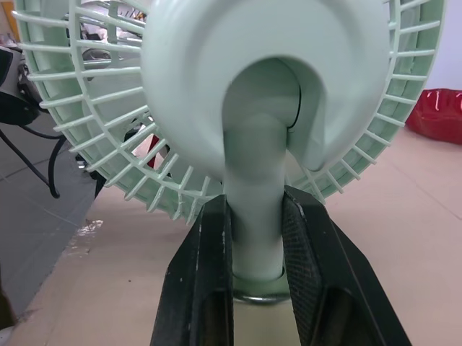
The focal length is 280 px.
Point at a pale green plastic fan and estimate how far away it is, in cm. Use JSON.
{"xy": [337, 70], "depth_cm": 5.8}
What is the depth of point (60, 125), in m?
0.092
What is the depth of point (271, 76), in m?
0.065
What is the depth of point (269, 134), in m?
0.072
